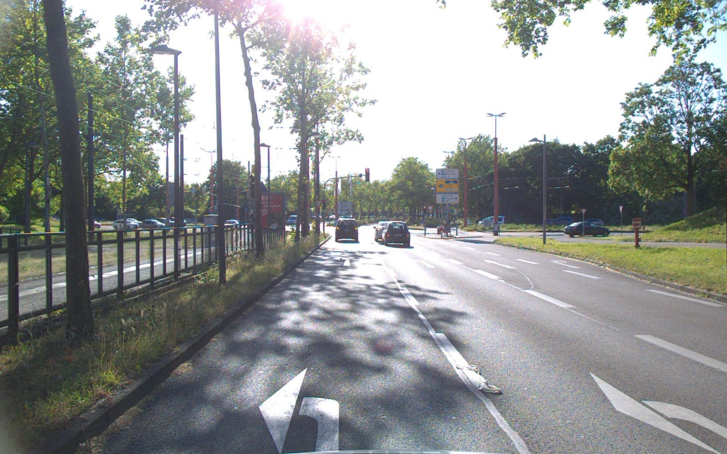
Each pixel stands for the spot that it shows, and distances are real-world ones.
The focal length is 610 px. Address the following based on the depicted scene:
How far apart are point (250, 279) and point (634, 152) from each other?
37.2 m

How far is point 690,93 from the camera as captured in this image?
137ft

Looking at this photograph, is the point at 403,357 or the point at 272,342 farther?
the point at 272,342

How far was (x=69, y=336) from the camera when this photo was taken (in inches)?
239

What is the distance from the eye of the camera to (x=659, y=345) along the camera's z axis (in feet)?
26.3

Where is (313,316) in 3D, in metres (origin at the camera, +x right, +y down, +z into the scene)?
(-0.90, 1.44, 9.93)

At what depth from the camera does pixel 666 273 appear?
1655 cm

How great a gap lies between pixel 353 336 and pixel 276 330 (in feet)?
3.85

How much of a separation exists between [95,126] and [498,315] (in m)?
39.1

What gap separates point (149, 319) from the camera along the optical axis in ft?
23.6

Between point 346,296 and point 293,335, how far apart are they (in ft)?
14.4

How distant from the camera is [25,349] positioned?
5.67 metres

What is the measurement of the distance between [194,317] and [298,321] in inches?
76.4

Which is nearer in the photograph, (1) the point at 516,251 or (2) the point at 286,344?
(2) the point at 286,344

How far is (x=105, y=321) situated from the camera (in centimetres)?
640

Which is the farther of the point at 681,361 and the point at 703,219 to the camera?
the point at 703,219

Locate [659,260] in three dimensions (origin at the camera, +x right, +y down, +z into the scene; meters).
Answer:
(9.37, 1.16, 19.76)

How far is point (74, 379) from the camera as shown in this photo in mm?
4918

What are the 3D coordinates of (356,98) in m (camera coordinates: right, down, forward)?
(-0.67, -6.16, 31.53)

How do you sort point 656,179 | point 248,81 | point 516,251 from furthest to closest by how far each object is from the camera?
point 656,179, point 516,251, point 248,81

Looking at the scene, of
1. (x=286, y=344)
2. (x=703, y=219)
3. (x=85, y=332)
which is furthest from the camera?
(x=703, y=219)

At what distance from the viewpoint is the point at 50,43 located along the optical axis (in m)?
6.01

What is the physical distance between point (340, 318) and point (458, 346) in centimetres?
266
